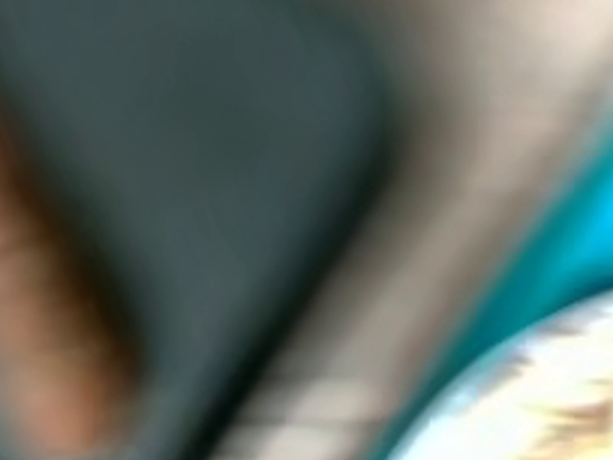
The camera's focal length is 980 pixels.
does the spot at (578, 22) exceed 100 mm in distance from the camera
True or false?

True.

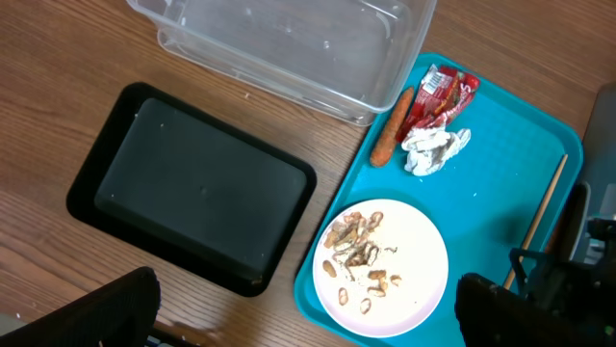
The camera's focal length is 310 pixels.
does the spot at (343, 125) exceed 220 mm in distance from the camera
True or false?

True.

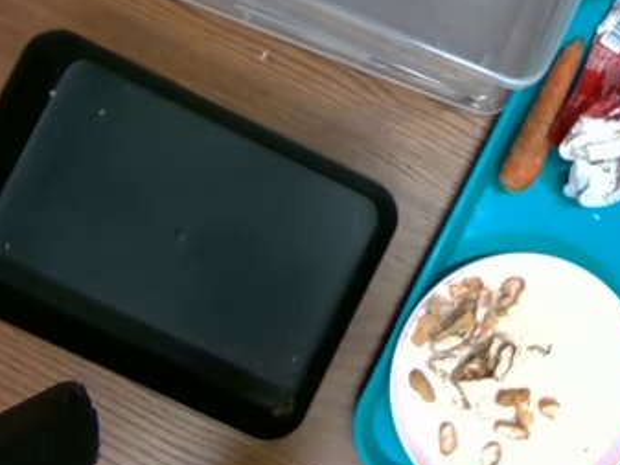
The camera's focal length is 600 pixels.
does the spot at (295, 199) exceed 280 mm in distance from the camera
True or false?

True.

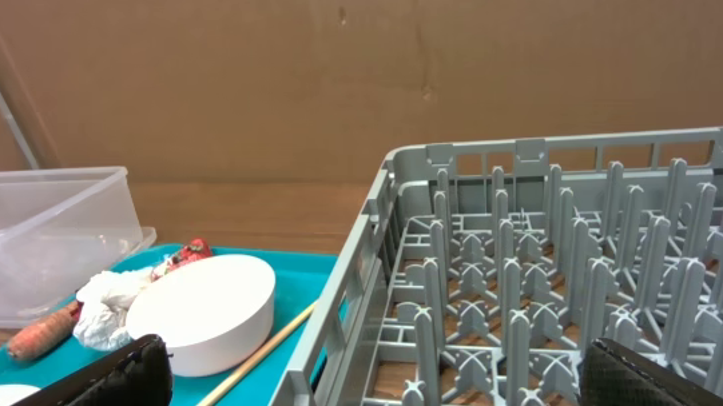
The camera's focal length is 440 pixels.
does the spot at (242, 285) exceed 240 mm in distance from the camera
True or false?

True.

